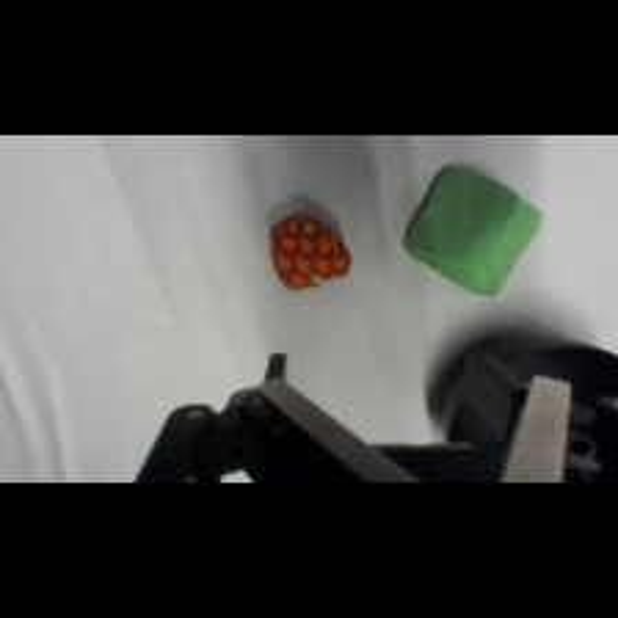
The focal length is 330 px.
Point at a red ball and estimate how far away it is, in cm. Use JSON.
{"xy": [310, 252], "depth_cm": 25.6}
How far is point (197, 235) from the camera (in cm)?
30.3
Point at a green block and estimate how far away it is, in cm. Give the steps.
Pixel: (473, 230)
Endpoints: (424, 200), (518, 257)
Apparent size = sqrt((518 - 424)^2 + (257 - 200)^2) = 110 px
Actual size ≈ 9.4 cm
Distance = focal length * actual size / apparent size = 330 * 9.4 / 110 = 28.2 cm
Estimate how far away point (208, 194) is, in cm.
29.1
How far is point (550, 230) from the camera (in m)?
0.30
